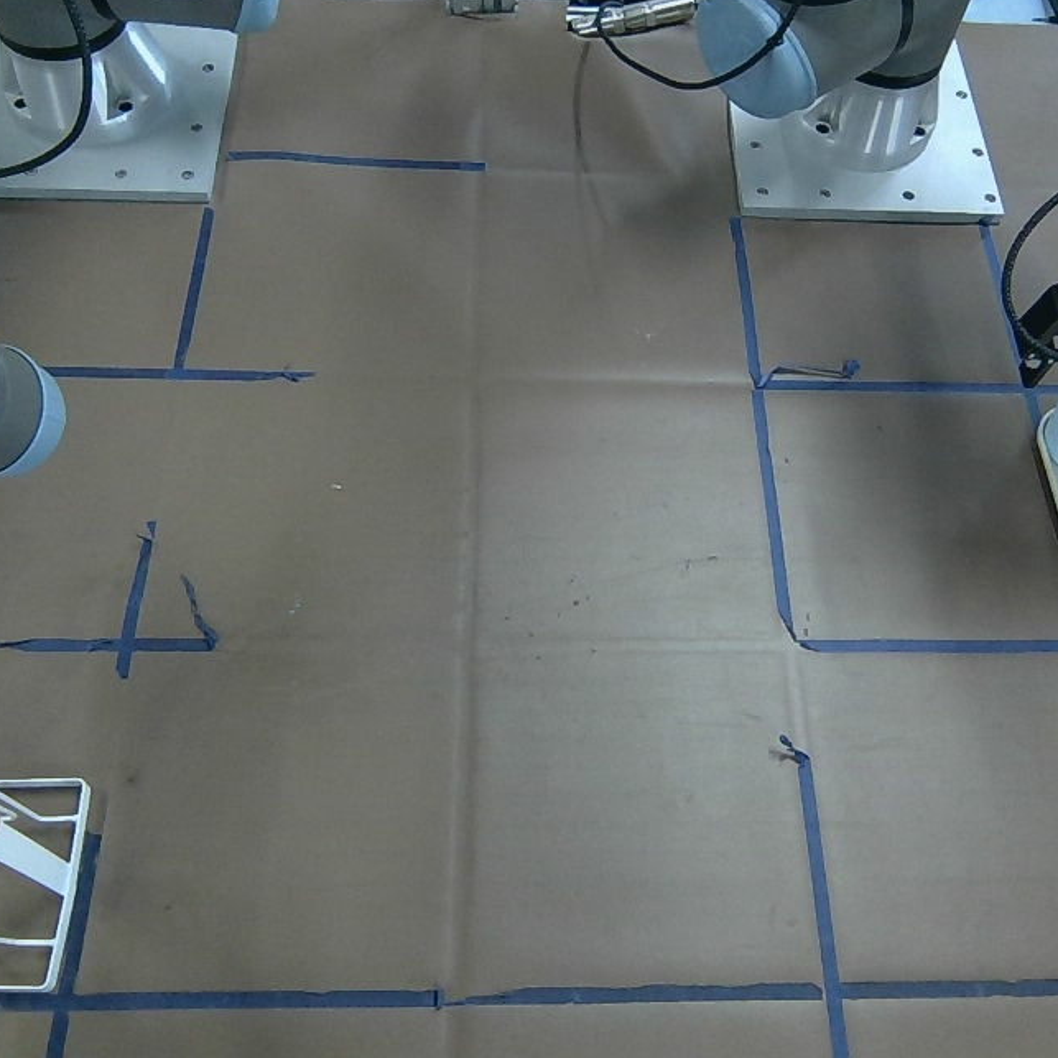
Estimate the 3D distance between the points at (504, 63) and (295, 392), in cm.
43.1
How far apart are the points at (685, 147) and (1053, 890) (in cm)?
71.6
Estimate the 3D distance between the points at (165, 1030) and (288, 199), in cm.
69.0
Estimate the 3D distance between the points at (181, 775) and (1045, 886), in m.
0.60
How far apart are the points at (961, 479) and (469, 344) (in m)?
0.43
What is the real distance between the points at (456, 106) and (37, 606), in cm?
61.3
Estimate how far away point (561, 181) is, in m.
1.09
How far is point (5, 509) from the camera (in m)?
0.90
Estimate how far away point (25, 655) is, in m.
0.83
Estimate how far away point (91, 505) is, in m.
0.90
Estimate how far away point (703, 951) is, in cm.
75.4
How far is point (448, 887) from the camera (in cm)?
76.8
